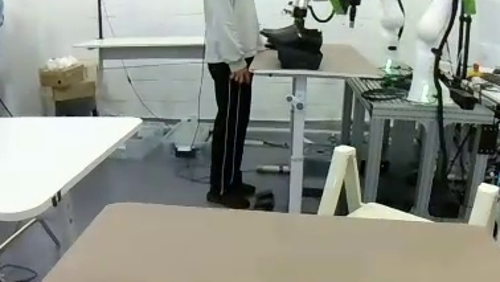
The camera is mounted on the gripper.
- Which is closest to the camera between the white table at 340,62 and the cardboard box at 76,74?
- the white table
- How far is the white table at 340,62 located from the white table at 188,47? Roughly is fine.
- approximately 1.50 m
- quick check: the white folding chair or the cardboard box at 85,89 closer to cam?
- the white folding chair
